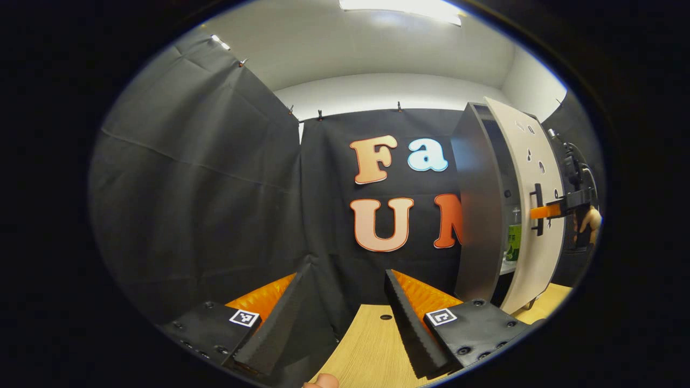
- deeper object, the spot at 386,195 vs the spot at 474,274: the spot at 386,195
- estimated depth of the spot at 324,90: 1731 millimeters
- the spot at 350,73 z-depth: 1737 millimeters
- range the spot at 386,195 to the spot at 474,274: 621 millimeters
